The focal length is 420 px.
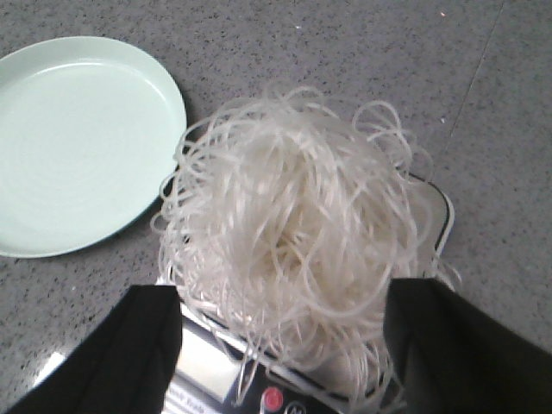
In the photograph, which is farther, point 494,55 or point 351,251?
point 494,55

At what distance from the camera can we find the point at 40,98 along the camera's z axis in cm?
34.2

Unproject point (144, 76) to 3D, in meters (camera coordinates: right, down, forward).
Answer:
(-0.104, -0.098, 0.346)

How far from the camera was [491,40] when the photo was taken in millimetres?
376

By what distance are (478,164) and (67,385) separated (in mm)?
316

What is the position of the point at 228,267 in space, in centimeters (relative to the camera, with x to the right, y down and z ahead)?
(-2.1, 3.4, 20.6)

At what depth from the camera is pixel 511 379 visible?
6.9cm

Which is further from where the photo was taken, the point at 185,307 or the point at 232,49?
the point at 232,49

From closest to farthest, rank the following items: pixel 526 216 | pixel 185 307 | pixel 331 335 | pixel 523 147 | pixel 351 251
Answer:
pixel 351 251 < pixel 331 335 < pixel 185 307 < pixel 526 216 < pixel 523 147

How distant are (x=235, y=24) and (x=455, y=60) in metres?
0.194

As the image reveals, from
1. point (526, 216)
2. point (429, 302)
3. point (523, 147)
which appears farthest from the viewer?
point (523, 147)

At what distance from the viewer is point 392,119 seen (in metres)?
0.341

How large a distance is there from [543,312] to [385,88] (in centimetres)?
20.0

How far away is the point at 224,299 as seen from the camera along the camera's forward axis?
8.86 inches

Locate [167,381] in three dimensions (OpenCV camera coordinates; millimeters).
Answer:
(-27, 47, 109)

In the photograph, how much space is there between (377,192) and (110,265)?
19.1cm

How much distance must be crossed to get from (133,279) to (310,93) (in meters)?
0.199

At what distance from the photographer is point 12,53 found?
36.9 centimetres

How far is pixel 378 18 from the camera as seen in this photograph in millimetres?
387

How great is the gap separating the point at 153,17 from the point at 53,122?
132 mm

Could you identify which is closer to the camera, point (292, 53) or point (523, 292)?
point (523, 292)

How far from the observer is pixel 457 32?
380mm

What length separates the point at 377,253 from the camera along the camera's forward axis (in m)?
0.185
